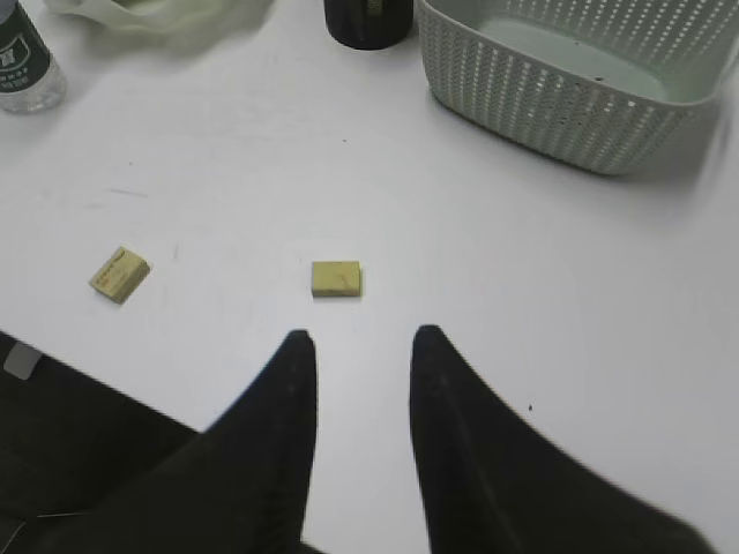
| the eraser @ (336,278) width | 0.032 meters |
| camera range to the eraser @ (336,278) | 0.354 meters |
